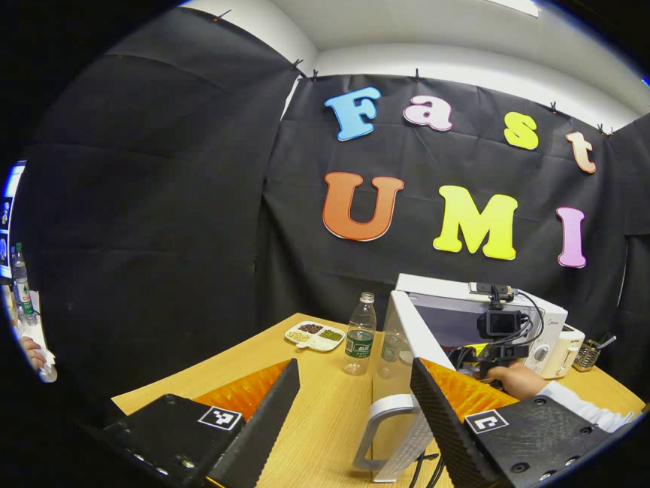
Q: I'd like to know how much farther point [516, 148] is than the table at pixel [322, 434] from where the camera is.
A. 0.240m B. 0.466m
A: B
Q: What is the Euclidean distance between the table at pixel [322, 434] and the white microwave at pixel [548, 314]?
A. 0.479m B. 1.986m C. 0.976m
A: A
Q: Which is the more distant of point [492, 248] and the white microwave at pixel [548, 314]?
A. the white microwave at pixel [548, 314] B. point [492, 248]
A: B
Q: Could you estimate how much farther point [377, 295] is from the camera than point [306, 374]?
A. 1.104m B. 0.381m C. 0.649m
A: B
Q: What depth would a depth sensor at the camera report for point [231, 189]?
A. 0.414m B. 0.796m C. 0.215m D. 1.532m
A: B
